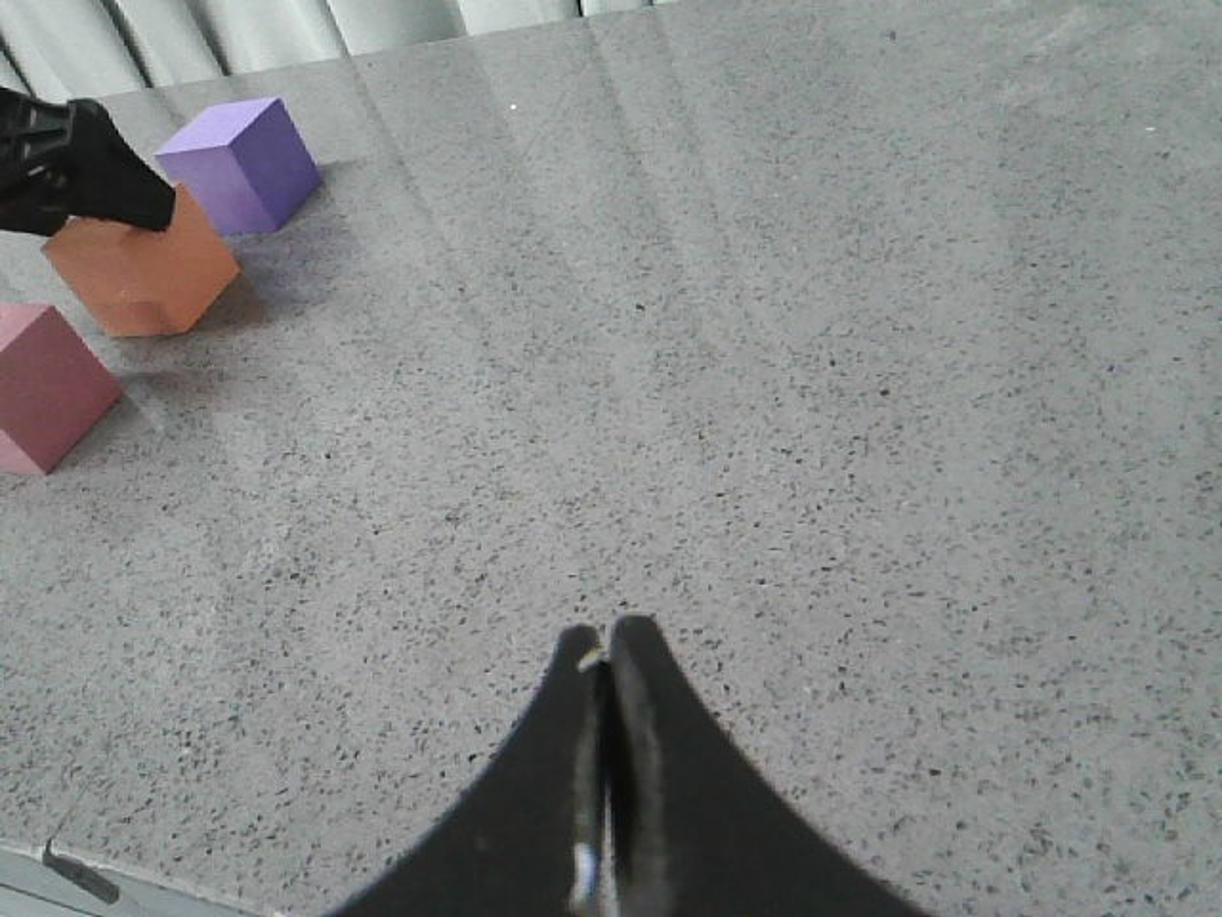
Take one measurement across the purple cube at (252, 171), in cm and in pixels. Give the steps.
True size ≈ 8.3 cm
Opposite edges: (203, 111), (289, 216)
Size in pixels = sqrt((289 - 203)^2 + (216 - 111)^2) = 136 px
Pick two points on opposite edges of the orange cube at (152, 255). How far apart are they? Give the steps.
True size ≈ 8.2 cm
Opposite edges: (87, 307), (205, 215)
Size in pixels = sqrt((205 - 87)^2 + (307 - 215)^2) = 150 px
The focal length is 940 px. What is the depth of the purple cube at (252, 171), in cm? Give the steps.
Distance from the camera = focal length * true size / size in pixels = 940 * 8.3 / 136 = 57.4 cm
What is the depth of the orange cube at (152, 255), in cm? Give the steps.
Distance from the camera = focal length * true size / size in pixels = 940 * 8.2 / 150 = 51.4 cm
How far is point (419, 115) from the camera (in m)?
0.665
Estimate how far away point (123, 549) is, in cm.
40.3
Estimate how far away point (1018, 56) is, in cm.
49.4
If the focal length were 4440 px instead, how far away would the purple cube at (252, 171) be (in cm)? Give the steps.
Distance from the camera = focal length * true size / size in pixels = 4440 * 8.3 / 136 = 271.0 cm
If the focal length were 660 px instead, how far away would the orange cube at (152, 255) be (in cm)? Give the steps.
Distance from the camera = focal length * true size / size in pixels = 660 * 8.2 / 150 = 36.1 cm
